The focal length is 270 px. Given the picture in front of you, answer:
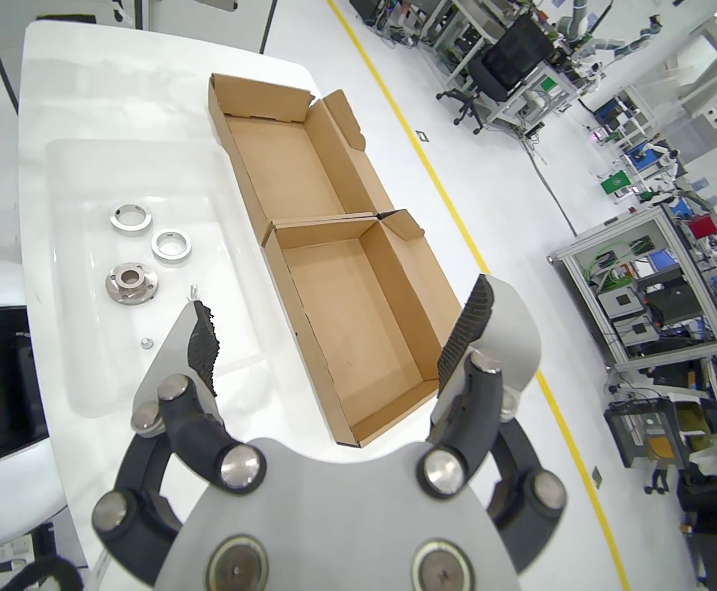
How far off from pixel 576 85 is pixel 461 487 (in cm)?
542.2

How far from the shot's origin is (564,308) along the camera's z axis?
2.45 meters

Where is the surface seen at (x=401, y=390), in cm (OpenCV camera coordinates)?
(9.4, 18.4, 46.1)

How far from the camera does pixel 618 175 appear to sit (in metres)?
4.48

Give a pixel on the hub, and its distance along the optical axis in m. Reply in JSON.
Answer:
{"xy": [130, 284], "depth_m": 0.328}

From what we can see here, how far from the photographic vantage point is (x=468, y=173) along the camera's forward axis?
2.55m

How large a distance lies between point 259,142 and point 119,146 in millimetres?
245

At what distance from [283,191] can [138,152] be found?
0.23 meters

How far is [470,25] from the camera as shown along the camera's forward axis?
3.30 meters

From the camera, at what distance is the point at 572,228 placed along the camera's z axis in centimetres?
329.4

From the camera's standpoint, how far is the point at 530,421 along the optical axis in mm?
1688

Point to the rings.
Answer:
(130, 217)

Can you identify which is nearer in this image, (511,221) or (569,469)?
(569,469)

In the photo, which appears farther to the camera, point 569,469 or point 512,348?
point 569,469

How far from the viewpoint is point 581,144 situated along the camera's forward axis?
15.983 ft

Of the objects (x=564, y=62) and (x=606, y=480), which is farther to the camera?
(x=564, y=62)

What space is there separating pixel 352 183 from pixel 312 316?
0.963 feet

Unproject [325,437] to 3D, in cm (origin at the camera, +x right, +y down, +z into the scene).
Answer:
(-3.0, 21.6, 37.6)

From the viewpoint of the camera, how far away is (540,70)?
2.62 metres

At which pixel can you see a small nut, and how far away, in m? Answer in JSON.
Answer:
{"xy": [147, 343], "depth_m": 0.323}
